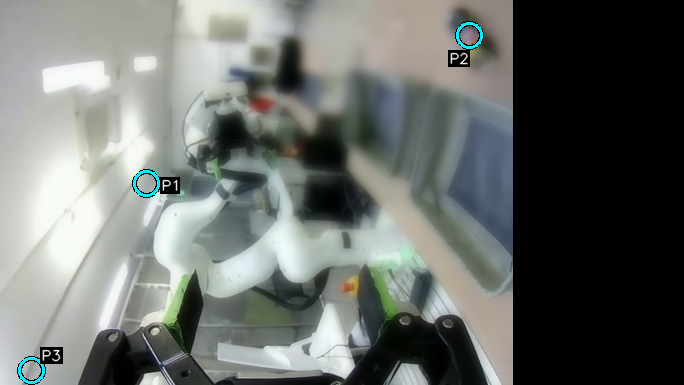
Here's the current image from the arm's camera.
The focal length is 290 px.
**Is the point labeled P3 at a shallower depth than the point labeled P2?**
No.

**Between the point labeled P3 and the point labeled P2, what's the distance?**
255cm.

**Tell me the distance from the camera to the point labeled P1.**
432cm.

